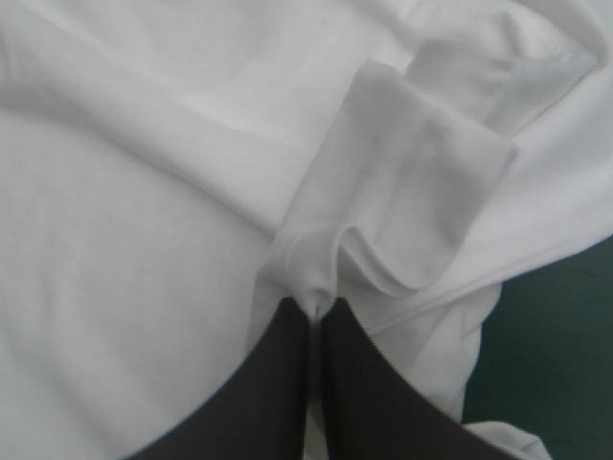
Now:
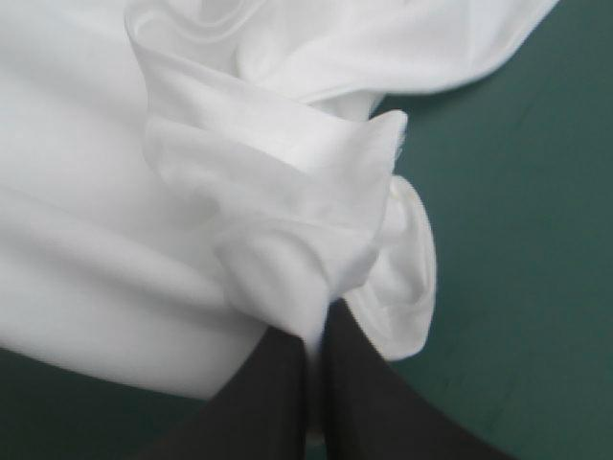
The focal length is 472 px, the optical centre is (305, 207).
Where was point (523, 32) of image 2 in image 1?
out of view
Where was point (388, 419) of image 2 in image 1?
on the gripper
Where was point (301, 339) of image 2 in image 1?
on the gripper
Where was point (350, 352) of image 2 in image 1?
on the gripper
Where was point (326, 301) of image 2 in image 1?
moved
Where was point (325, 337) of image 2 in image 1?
on the gripper
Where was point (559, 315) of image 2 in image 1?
out of view
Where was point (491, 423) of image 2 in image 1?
out of view
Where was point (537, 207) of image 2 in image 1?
out of view
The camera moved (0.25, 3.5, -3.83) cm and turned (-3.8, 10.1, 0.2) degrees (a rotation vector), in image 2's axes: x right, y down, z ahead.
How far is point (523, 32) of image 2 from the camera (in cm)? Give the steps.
In image 1: out of view, so can't triangulate
Estimated depth ≈ 21.9 cm
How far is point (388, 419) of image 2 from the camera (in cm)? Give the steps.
In image 1: it moves with the camera, so can't triangulate
Estimated depth ≈ 6.9 cm
